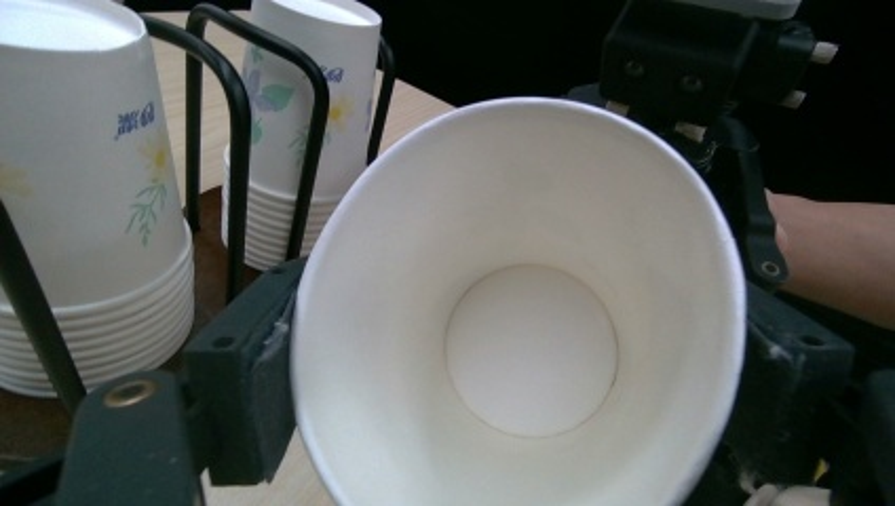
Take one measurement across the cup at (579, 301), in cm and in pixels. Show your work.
True size ≈ 6.5 cm
Opposite edges: (298, 301), (744, 301)
Size in the image = 744 - 298 = 446 px
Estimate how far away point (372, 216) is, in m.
0.081
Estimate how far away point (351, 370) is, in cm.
8.1
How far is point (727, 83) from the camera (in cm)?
14.8
